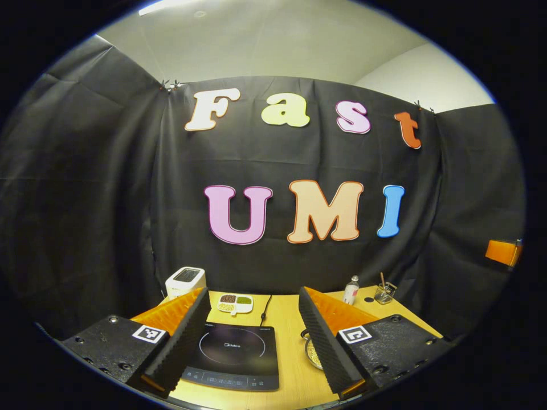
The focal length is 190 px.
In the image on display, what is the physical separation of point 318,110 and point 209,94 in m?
0.579

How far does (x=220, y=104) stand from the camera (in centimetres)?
76.6

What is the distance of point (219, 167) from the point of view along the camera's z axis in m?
0.767

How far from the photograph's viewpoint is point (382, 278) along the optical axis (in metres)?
0.693

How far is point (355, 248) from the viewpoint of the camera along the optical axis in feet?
2.629

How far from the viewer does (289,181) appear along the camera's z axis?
0.774 meters

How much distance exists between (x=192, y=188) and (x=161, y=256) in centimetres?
43.2

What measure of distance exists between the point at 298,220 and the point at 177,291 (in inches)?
22.97

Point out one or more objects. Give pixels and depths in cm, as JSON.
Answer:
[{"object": "wooden table", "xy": [289, 319], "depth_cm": 59.6}]

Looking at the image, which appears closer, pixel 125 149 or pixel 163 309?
pixel 163 309

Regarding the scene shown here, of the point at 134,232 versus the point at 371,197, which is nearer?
the point at 134,232

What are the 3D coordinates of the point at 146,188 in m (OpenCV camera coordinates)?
(-0.631, -0.098, 0.744)

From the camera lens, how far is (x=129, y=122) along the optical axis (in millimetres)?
557

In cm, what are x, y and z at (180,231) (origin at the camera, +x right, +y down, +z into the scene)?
(-43.5, 14.1, 77.0)

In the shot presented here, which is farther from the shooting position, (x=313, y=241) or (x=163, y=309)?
(x=313, y=241)

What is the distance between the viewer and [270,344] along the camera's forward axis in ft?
1.319

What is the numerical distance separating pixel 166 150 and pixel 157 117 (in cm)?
25.3

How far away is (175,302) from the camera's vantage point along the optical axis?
0.338 feet
